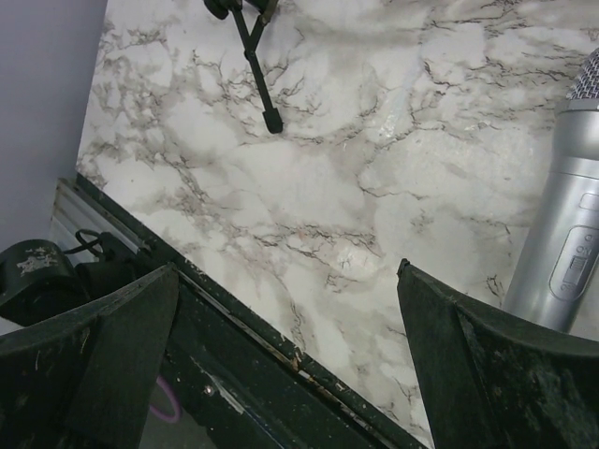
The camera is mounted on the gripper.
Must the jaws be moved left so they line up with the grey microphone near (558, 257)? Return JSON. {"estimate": false}
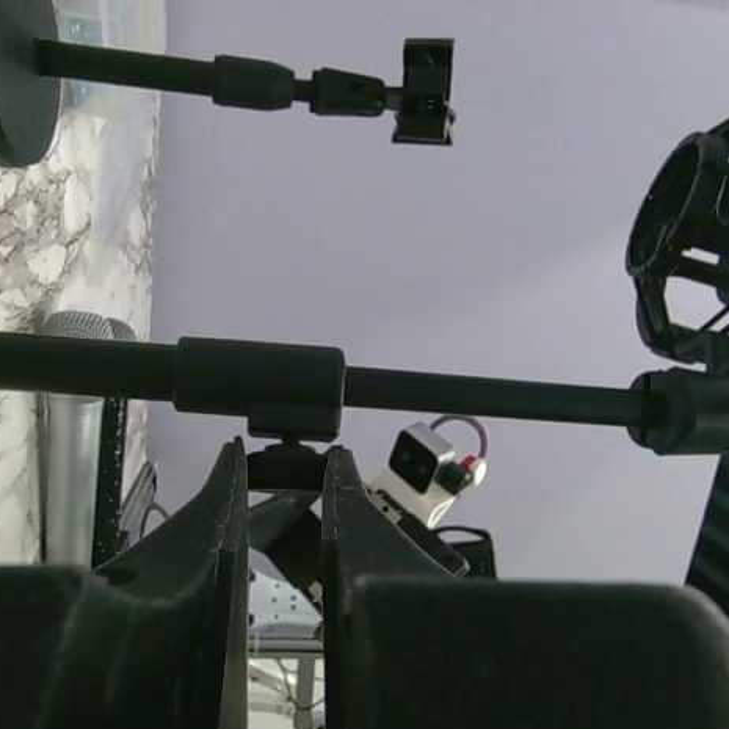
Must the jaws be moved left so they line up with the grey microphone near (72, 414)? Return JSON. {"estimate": true}
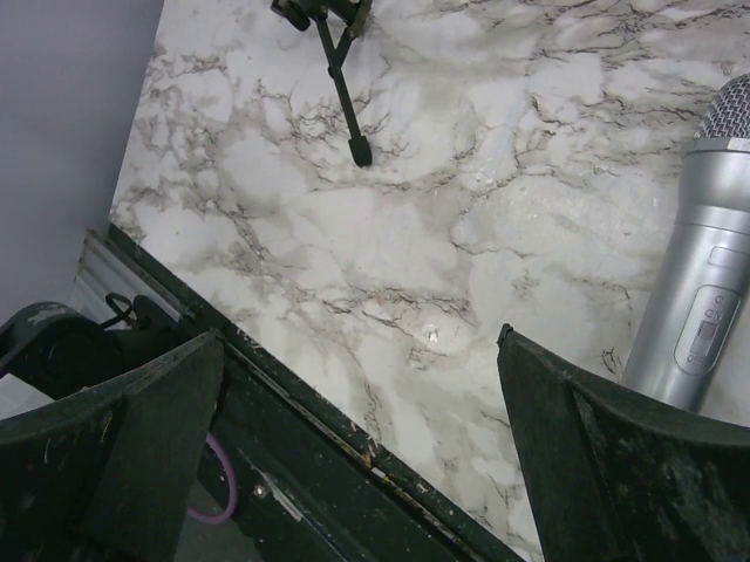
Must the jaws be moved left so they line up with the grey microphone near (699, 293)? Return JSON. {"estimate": false}
